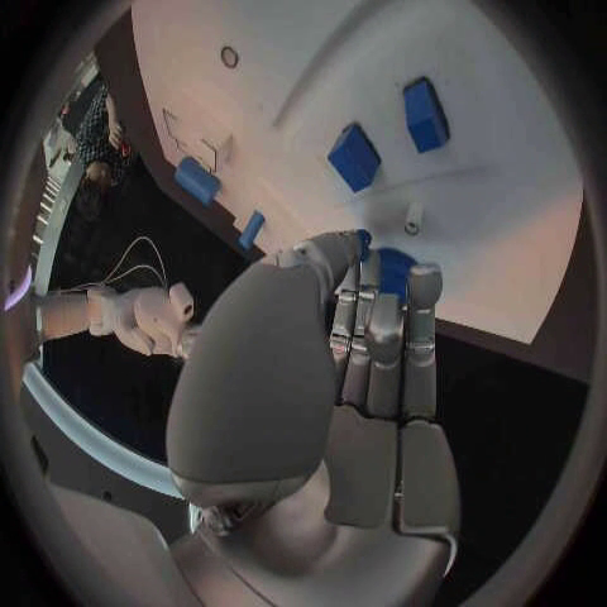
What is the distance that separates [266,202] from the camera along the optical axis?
0.183 m

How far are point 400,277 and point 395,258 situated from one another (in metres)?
0.014

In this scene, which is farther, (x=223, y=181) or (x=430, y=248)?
(x=223, y=181)

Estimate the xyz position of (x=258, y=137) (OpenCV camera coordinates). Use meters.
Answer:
(-0.035, -0.100, 0.104)

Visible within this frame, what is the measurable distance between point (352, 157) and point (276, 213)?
0.464 ft

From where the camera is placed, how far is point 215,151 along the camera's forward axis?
11.0 centimetres

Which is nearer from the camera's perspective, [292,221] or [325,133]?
[325,133]

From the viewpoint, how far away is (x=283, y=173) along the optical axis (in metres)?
0.127

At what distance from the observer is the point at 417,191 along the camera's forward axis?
0.251 ft

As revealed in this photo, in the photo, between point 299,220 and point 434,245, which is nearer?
point 434,245

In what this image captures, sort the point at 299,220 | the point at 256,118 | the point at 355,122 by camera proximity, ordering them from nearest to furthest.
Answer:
the point at 355,122 < the point at 256,118 < the point at 299,220

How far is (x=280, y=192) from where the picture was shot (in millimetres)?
153

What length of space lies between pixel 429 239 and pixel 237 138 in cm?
16.3

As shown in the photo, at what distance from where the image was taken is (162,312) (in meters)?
0.239

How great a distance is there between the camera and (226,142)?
4.45 inches

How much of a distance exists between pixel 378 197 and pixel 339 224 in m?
0.051

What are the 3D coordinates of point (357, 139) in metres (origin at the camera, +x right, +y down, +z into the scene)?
(0.024, -0.061, 0.064)

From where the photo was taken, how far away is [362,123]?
0.203ft

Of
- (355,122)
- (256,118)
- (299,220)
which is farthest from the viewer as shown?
(299,220)

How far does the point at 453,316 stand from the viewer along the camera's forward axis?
0.495 feet

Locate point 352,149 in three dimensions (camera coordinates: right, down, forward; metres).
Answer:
(0.021, -0.054, 0.063)

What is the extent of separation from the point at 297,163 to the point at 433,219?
9.6 cm

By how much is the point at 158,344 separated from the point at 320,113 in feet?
1.219
